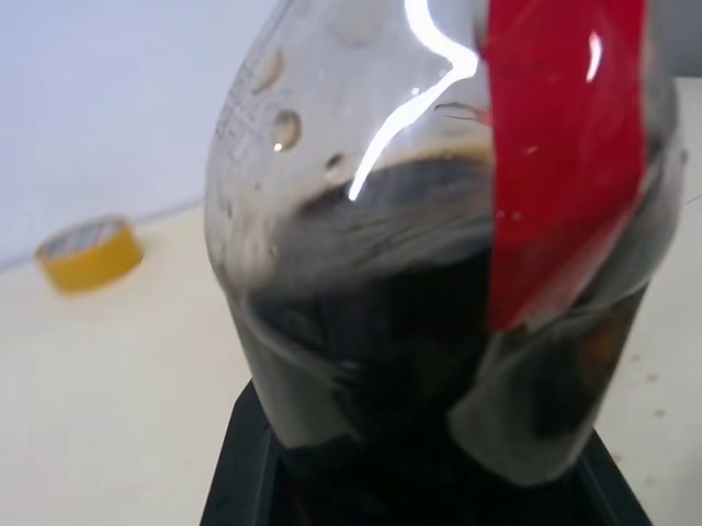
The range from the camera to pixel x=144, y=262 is 0.429 metres.
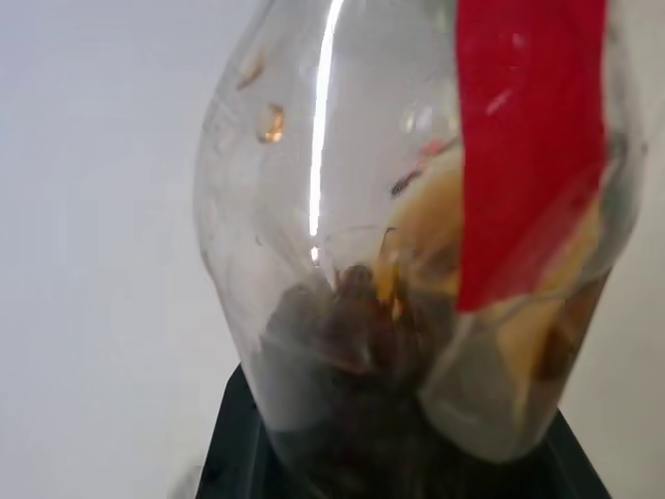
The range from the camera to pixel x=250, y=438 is 0.065 metres.
